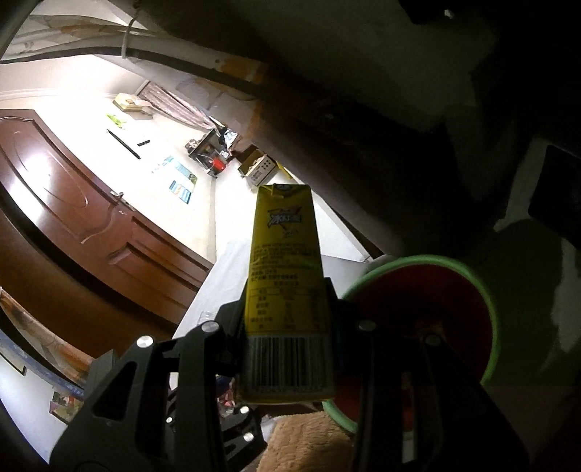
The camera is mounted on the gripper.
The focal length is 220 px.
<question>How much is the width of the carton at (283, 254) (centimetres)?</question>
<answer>4 cm.</answer>
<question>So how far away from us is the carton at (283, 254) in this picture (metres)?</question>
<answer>0.10 m.</answer>
